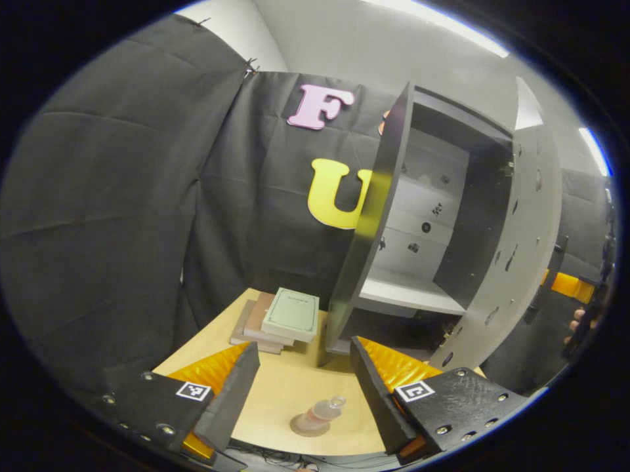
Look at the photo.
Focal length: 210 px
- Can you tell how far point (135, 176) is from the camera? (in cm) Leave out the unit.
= 53.9
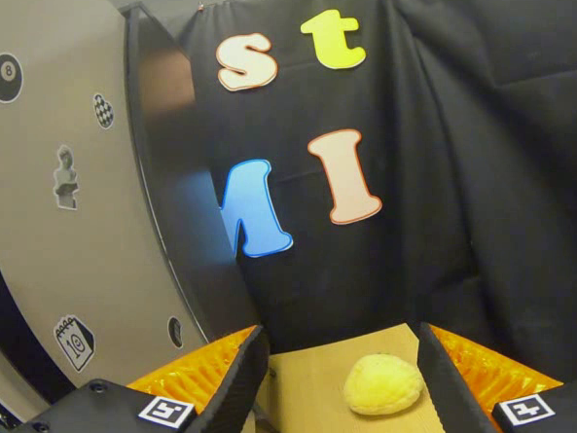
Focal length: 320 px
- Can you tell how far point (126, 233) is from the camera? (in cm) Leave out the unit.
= 31.8
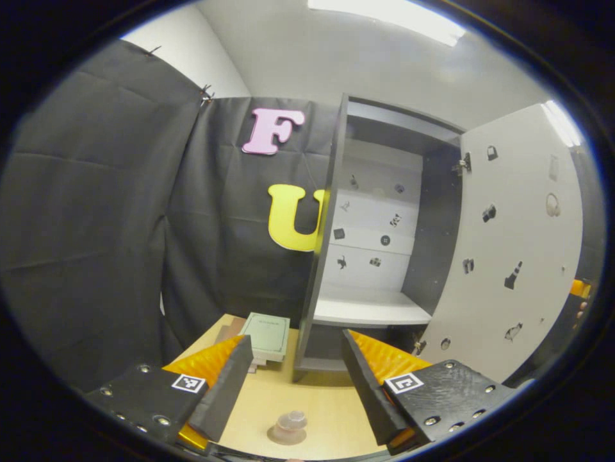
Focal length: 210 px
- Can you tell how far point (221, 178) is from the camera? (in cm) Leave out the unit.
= 92.4
